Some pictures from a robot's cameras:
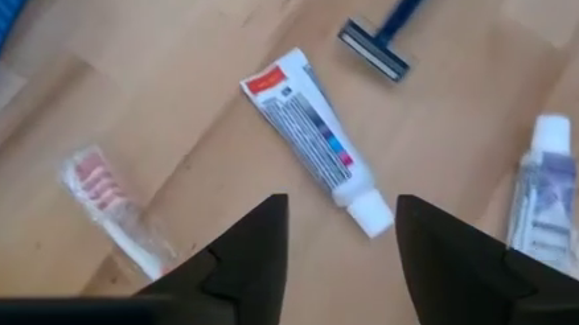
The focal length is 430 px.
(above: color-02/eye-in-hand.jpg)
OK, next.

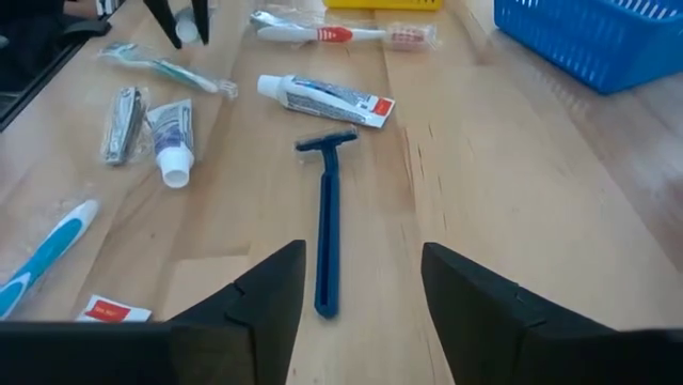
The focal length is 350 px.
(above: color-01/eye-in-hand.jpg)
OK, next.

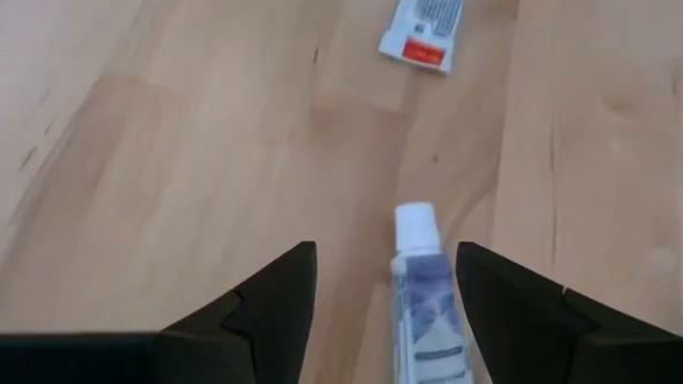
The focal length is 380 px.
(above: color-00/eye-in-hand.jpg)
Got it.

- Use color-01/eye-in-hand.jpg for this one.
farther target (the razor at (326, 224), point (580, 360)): razor at (326, 224)
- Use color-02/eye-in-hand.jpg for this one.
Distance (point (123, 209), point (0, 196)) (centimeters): 6.4
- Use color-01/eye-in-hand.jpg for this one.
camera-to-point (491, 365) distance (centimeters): 6.7
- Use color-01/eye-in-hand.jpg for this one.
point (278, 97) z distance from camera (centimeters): 26.3
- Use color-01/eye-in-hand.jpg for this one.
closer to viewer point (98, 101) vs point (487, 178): point (487, 178)
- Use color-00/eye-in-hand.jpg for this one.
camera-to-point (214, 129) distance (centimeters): 16.7
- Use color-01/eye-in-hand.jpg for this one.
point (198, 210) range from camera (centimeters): 21.2
